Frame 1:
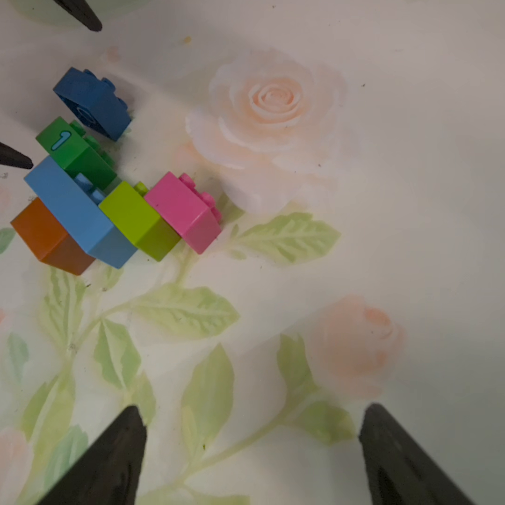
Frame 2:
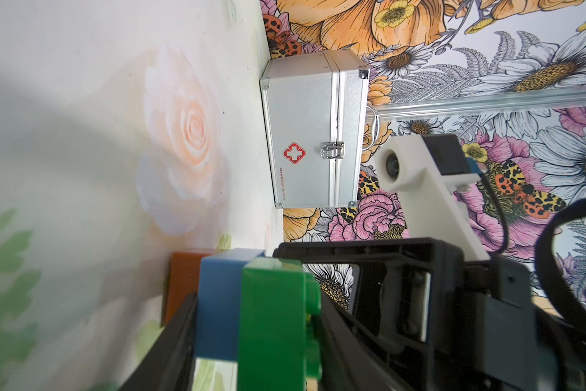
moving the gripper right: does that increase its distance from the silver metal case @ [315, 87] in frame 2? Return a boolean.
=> False
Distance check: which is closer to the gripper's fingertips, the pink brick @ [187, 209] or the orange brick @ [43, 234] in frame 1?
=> pink brick
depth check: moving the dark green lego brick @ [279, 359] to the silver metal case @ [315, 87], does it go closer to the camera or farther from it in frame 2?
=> farther
